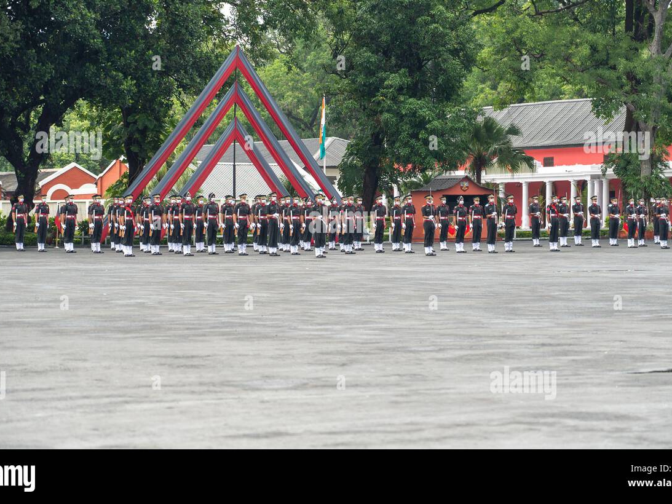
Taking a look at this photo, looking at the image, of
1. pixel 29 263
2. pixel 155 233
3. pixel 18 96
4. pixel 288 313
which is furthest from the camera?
pixel 18 96

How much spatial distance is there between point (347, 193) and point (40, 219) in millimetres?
18617

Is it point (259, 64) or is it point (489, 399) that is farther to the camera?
point (259, 64)

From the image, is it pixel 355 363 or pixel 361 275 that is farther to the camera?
pixel 361 275

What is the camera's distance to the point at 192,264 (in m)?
31.0

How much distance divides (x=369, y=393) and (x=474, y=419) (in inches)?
52.2

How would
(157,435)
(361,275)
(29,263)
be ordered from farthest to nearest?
(29,263) > (361,275) > (157,435)

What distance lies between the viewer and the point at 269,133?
151ft

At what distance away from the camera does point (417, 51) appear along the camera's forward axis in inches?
2029

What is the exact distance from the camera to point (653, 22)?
53521mm

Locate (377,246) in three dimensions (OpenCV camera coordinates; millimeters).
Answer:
(1450, -184, 40993)

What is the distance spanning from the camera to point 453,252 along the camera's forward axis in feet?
131

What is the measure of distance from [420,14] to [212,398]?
43.9 m

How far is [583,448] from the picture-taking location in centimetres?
722

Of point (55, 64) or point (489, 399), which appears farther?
point (55, 64)

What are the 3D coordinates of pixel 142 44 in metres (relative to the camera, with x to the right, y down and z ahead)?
(-7.58, -8.12, 45.63)

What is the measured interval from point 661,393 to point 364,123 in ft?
142

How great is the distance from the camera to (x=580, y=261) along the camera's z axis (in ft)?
105

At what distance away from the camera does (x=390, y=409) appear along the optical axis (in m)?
8.66

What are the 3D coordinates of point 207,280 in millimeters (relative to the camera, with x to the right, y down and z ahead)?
(-2626, 584, 23826)

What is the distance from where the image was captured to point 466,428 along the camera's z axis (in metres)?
7.92

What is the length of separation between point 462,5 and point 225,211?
64.4ft

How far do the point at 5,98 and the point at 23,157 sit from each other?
251 inches
